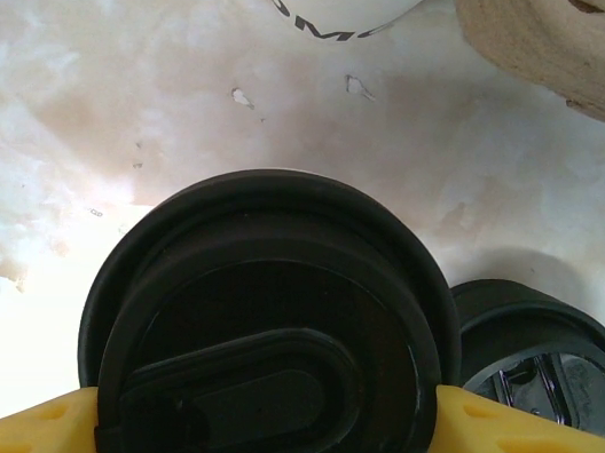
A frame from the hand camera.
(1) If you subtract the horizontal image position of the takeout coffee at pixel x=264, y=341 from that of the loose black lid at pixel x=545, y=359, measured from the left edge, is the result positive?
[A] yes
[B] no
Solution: A
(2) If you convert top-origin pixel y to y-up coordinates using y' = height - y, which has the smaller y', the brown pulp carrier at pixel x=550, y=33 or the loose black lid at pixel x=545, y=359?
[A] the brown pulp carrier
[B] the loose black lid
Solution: B
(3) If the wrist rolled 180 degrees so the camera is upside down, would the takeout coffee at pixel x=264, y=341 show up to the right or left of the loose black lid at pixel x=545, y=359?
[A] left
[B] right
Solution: B
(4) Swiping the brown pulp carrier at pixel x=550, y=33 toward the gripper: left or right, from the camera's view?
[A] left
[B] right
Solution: A
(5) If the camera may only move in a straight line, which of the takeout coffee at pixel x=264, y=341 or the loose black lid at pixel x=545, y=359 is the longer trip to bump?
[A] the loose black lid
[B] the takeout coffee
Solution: A
